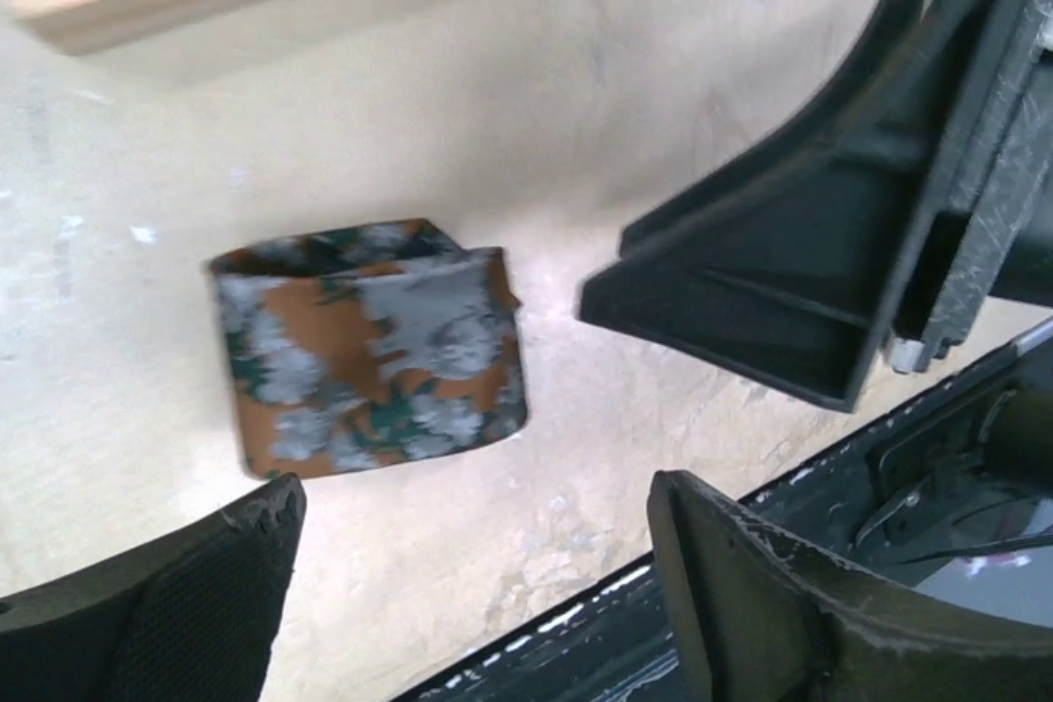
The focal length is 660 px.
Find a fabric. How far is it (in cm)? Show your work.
Pixel: (367, 310)
Opposite edges: (230, 371), (513, 320)
Size in the image = √((513 - 230)² + (371 - 320)²) = 288 px
Physical size ≈ 9.1 cm
Distance from the camera = focal length · physical size / size in the image = 660 · 9.1 / 288 = 20.9 cm
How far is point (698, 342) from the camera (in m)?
0.186
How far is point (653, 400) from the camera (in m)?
0.322
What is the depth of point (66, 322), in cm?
22.5
